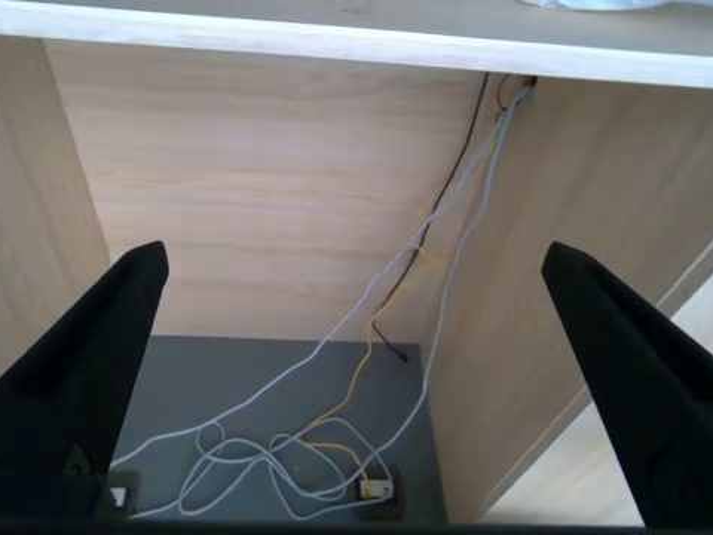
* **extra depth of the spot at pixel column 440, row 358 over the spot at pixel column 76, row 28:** 897 mm.
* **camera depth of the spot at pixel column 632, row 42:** 279 mm.
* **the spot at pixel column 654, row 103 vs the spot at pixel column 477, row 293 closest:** The spot at pixel column 654, row 103.
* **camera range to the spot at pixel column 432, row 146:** 912 mm.
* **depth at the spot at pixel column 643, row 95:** 567 mm.
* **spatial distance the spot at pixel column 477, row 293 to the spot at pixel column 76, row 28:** 821 mm.
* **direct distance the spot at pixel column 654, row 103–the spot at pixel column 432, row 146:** 404 mm.
